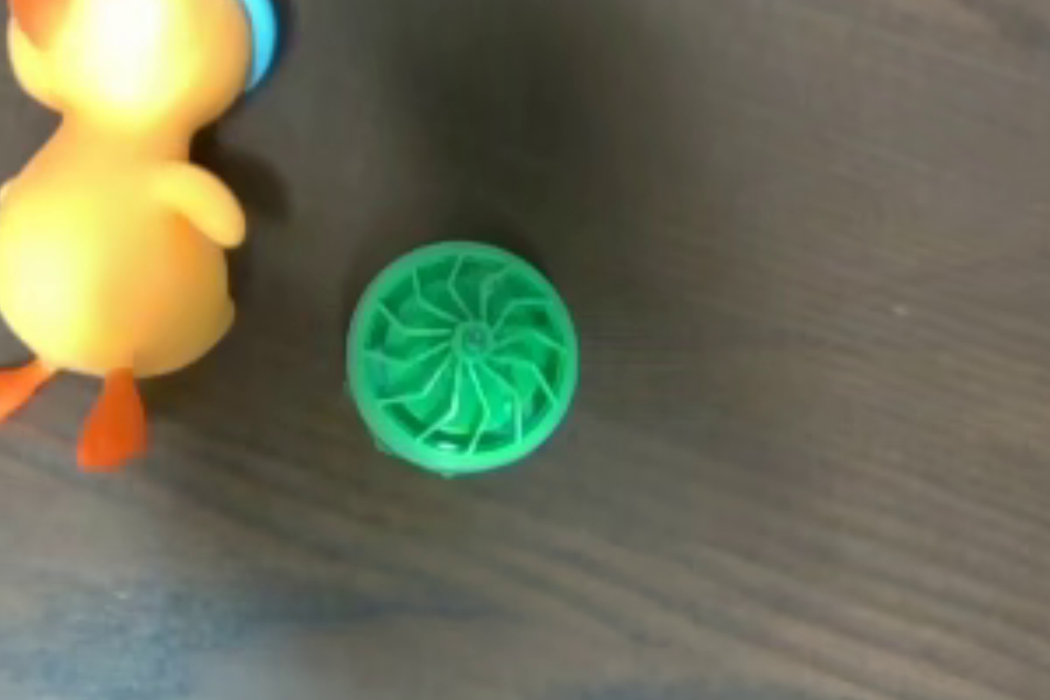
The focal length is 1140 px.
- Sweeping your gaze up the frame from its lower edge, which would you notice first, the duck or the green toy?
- the green toy
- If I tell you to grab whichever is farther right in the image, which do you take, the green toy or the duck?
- the green toy
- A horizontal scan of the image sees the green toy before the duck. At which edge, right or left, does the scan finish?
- left
